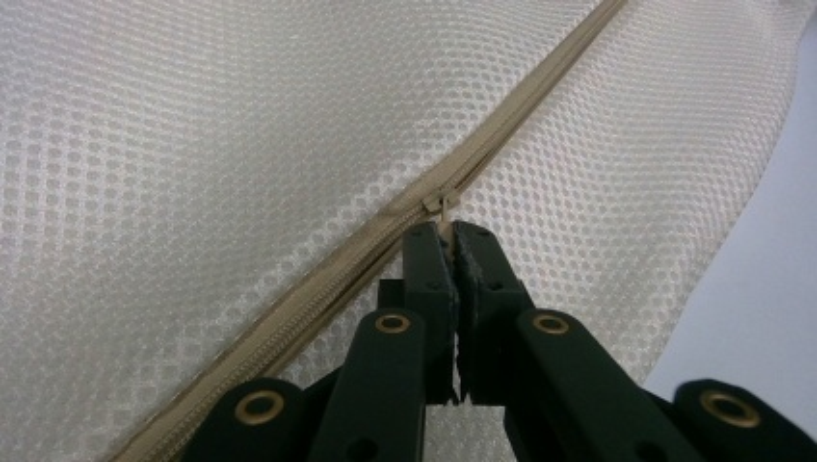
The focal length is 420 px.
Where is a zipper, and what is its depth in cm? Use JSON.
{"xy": [318, 297], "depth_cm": 9.6}
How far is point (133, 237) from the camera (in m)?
0.10
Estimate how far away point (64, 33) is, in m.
0.12
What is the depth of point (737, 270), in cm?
14.9
